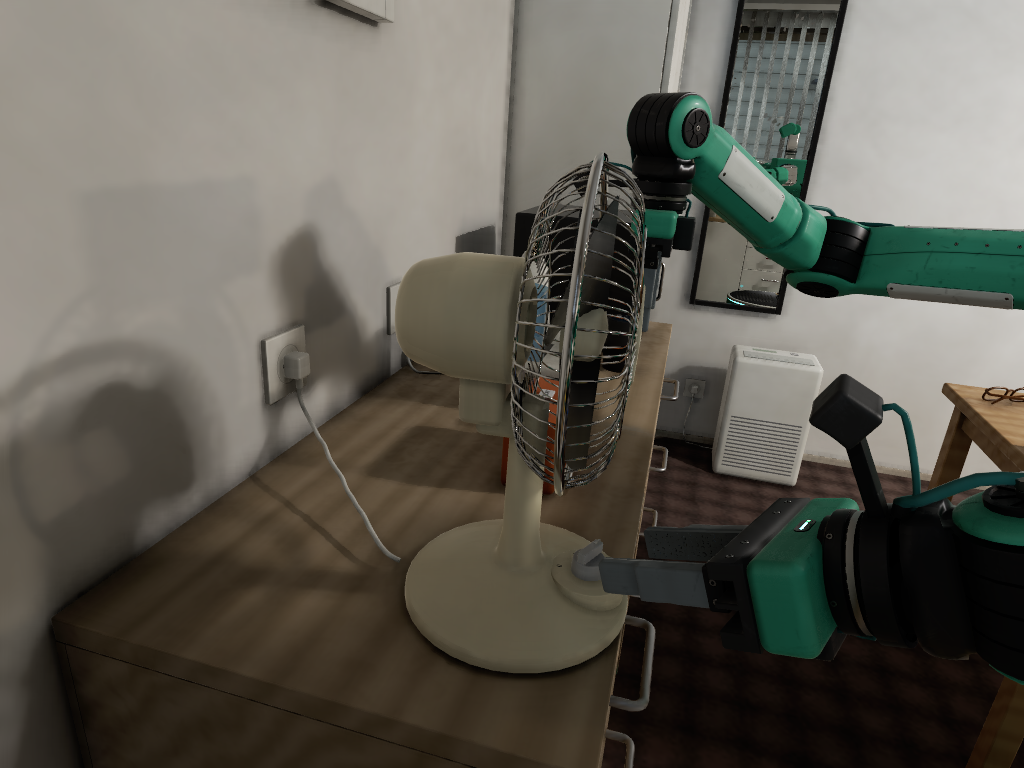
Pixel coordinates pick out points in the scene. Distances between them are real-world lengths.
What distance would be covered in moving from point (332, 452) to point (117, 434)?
300 millimetres

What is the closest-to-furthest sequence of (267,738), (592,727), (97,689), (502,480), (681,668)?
(592,727), (267,738), (97,689), (502,480), (681,668)

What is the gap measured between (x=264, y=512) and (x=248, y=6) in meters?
0.537

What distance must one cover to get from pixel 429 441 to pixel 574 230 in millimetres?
590

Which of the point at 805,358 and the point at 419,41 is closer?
the point at 419,41

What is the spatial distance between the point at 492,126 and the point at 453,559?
116.4cm

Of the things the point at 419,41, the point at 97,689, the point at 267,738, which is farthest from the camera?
the point at 419,41

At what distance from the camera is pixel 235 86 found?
0.667 metres

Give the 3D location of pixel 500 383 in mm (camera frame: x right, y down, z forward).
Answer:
(-9, 0, 528)

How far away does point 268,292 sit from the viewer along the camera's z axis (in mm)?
773

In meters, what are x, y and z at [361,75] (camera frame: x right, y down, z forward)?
(-0.211, -0.432, 0.903)

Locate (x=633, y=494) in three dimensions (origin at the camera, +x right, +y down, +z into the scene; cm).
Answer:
(15.2, 13.8, 80.5)

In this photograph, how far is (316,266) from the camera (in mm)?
866

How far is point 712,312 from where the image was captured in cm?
268.4

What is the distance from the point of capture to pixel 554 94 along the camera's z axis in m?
1.548

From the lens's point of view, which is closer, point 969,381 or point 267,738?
point 267,738

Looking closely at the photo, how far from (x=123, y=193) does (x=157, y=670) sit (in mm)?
404

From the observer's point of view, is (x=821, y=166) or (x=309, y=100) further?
(x=821, y=166)

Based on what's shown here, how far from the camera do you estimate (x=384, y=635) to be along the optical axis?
55.2cm

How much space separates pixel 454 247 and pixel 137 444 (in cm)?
86.5

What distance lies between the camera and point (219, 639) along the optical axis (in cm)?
53.6

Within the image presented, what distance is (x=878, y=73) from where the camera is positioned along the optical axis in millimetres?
2268

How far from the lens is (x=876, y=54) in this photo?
2.252 m
